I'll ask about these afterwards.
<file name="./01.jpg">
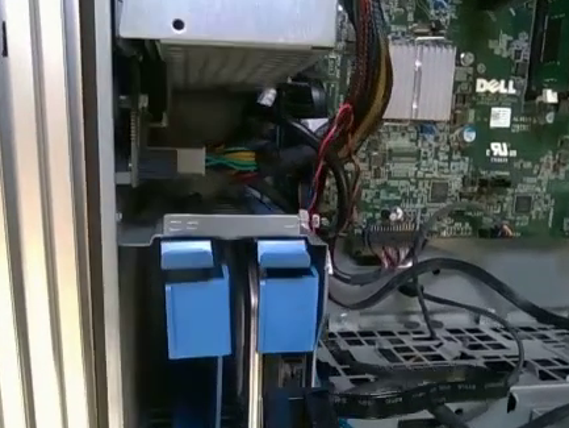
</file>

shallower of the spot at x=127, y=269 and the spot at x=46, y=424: spot at x=127, y=269
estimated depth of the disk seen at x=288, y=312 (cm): 17
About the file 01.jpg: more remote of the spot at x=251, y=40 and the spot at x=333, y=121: spot at x=333, y=121
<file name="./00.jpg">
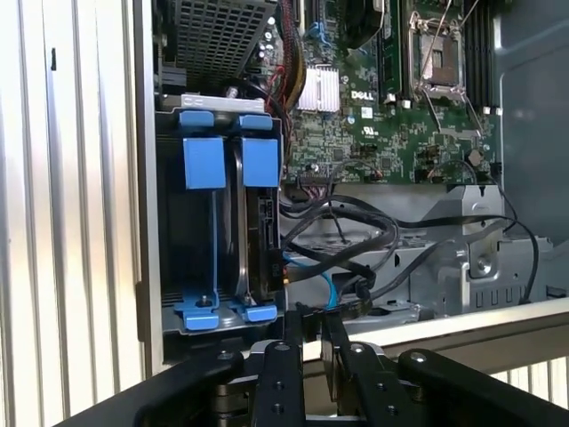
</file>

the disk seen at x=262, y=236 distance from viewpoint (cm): 20
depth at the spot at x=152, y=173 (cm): 16
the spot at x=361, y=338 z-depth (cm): 20
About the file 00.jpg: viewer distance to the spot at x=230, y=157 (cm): 20
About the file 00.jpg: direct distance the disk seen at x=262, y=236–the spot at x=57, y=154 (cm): 22
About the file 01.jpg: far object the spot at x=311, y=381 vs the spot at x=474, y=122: spot at x=474, y=122
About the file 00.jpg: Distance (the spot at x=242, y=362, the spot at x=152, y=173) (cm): 10
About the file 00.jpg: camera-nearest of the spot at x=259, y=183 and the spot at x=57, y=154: spot at x=259, y=183
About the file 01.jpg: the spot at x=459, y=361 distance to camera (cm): 29
